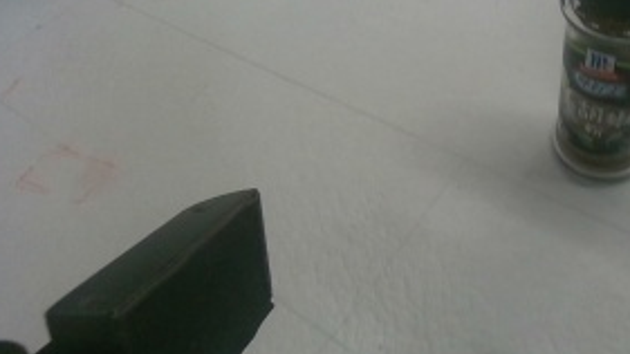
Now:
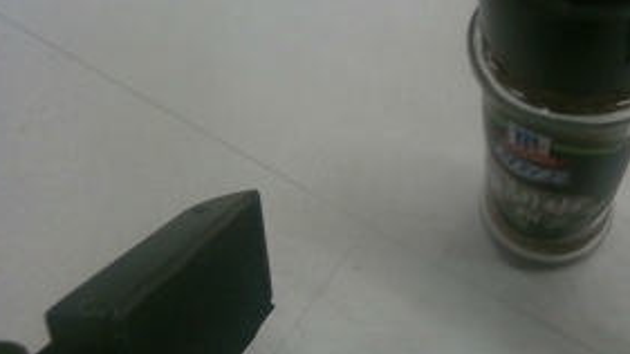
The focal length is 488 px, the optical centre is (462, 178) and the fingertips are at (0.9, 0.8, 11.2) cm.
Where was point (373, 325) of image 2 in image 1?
[474, 225]
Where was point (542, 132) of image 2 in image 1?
[609, 52]
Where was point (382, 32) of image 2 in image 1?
[463, 25]
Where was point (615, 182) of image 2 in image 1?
out of view
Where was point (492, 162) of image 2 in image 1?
[568, 92]
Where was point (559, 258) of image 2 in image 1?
[613, 175]
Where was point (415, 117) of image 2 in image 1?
[495, 84]
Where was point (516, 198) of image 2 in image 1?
[586, 115]
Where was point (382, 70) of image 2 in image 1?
[466, 52]
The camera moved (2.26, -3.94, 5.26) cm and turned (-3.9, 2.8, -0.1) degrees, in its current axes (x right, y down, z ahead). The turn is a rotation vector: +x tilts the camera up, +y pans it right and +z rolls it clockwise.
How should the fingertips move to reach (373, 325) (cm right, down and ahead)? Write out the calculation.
Match in image 1: (474, 225)
Lens distortion: small
Corrected for the turn = (474, 225) rotated by (3.9, -2.8, 0.1) degrees = (450, 192)
Parallax in y = 192 - 325 = -133 px
Pixels from centre = 192 - 178 = 14 px
Depth = (focal length * move down - pixels from centre * move ahead) / parallax = (488 * (-3.94) - 14 * 5.26) / (-133) = (-1922.72 - 73.64) / (-133) = -1996.36 / (-133) = 15.0 cm
Right of the camera = (x - centre x) * depth / focal length = (373 - 462) * 15.0 / 488 = -2.7 cm
Down from the camera = (y - centre y) * depth / focal length = (325 - 178) * 15.0 / 488 = 4.5 cm
From the fingertips = (right, down, depth) - fingertips = (-2.7, 4.5, 15.0) - (0.9, 0.8, 11.2) = (-3.6, 3.7, 3.8) cm
Would the fingertips close on that exact spot? no
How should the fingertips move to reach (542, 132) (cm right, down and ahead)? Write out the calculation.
Match in image 1: (609, 52)
Lens distortion: small
Corrected for the turn = (609, 52) rotated by (3.9, -2.8, 0.1) degrees = (586, 18)
Parallax in y = 18 - 132 = -114 px
Pixels from centre = 18 - 178 = -160 px
Depth = (focal length * move down - pixels from centre * move ahead) / parallax = (488 * (-3.94) - (-160) * 5.26) / (-114) = (-1922.72 - (-841.6)) / (-114) = -1081.12 / (-114) = 9.5 cm
Right of the camera = (x - centre x) * depth / focal length = (542 - 462) * 9.5 / 488 = 1.6 cm
Down from the camera = (y - centre y) * depth / focal length = (132 - 178) * 9.5 / 488 = -0.9 cm
From the fingertips = (right, down, depth) - fingertips = (1.6, -0.9, 9.5) - (0.9, 0.8, 11.2) = (0.7, -1.7, -1.7) cm
Would the fingertips close on that exact spot? no
